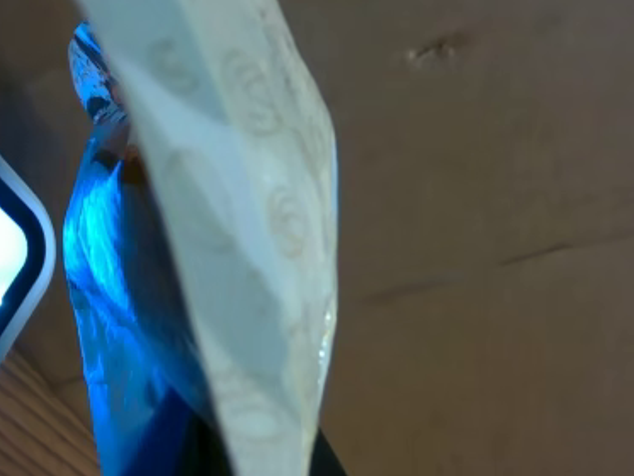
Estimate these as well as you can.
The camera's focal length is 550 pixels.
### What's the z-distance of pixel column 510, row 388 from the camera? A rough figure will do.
27 cm or so.

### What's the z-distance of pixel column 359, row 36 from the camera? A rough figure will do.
18 cm or so.

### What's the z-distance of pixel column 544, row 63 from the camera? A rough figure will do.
18 cm or so.

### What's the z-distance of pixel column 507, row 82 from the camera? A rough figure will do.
19 cm or so.

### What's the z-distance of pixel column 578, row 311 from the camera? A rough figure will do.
24 cm or so.

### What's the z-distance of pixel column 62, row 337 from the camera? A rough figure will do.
25 cm or so.

